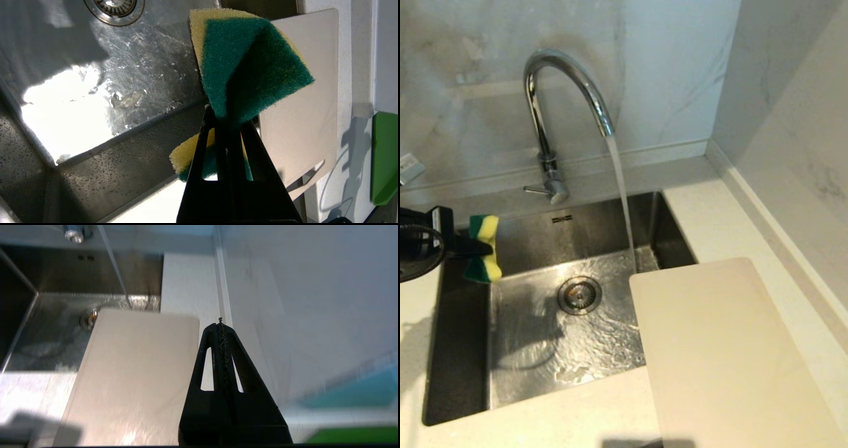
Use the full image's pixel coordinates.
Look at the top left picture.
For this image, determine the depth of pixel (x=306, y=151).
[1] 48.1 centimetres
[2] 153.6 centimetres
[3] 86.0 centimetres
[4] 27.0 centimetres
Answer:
[1] 48.1 centimetres
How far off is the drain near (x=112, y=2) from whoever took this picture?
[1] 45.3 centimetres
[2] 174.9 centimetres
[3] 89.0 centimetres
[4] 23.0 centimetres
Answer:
[1] 45.3 centimetres
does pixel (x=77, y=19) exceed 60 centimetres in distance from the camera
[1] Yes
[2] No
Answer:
[2] No
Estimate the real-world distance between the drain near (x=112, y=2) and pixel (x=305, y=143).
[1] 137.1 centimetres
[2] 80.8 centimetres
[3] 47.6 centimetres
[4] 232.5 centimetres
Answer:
[3] 47.6 centimetres
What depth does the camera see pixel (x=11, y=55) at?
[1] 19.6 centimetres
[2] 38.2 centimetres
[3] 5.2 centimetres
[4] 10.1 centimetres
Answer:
[2] 38.2 centimetres
